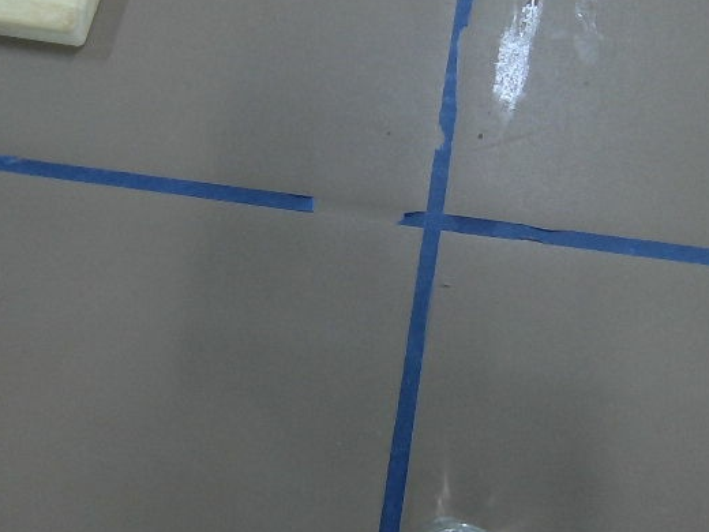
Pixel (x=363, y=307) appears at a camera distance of 356 mm.
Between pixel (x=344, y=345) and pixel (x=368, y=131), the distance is 132 mm.
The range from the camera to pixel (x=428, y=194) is 373 mm.
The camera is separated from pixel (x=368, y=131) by 387 mm.
